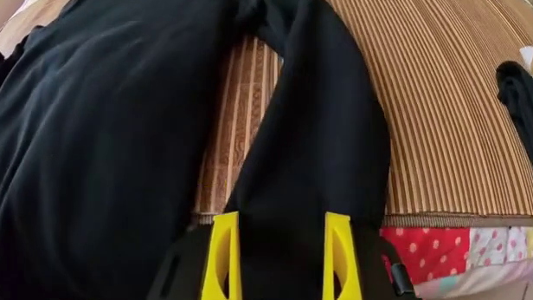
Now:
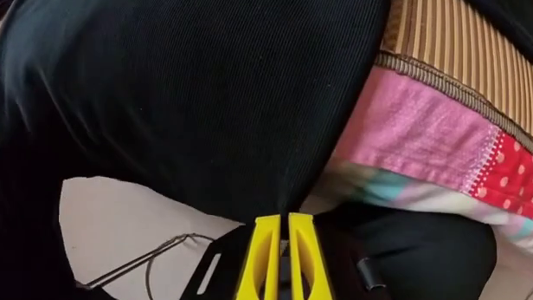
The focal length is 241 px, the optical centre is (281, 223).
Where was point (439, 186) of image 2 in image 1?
hidden
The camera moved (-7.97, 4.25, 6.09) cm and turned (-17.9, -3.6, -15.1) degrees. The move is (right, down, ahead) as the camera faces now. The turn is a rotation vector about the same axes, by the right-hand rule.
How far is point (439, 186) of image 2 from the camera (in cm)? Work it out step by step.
Same point in image 1: hidden, so can't triangulate
Depth: about 17.9 cm
